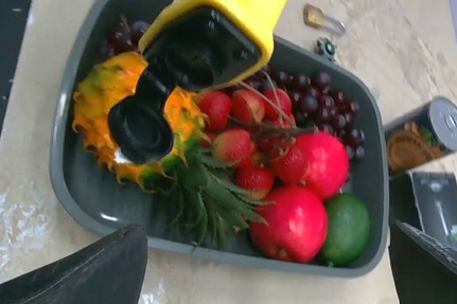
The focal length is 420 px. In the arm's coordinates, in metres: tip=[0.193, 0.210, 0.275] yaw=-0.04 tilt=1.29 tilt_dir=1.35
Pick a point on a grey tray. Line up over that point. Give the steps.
Grey tray: pixel (67, 192)
Spot straight below the gripper: (109, 295)
Error right in the image ≈ -0.052 m
Error up in the image ≈ 0.066 m
Image right, in the arm's axes = (cos(yaw), sin(yaw)) = (cos(-0.04), sin(-0.04)) = (0.999, -0.040)
Image up, in the arm's axes = (-sin(yaw), cos(yaw)) = (0.040, 0.999)
Move = error right · image right + error up · image up = -0.052 · (0.999, -0.040) + 0.066 · (0.040, 0.999) = (-0.049, 0.068) m
Target = tip + move = (0.193, 0.210) + (-0.049, 0.068) = (0.144, 0.278) m
Length of the move = √((-0.049)² + 0.068²) = 0.084 m
Already lined up (within 0.02 m)? 0.084 ≥ 0.02, so no
